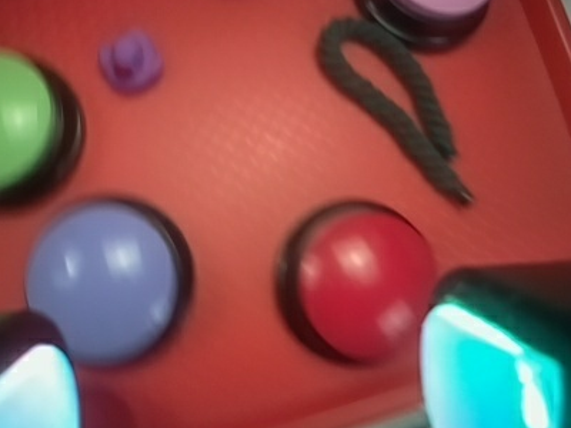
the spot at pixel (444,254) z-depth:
10.9 in
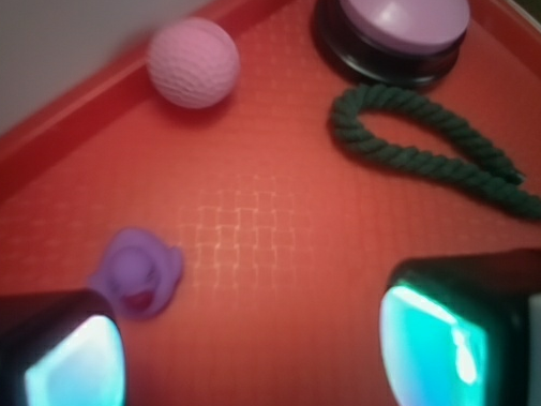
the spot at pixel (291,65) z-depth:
7.3 in
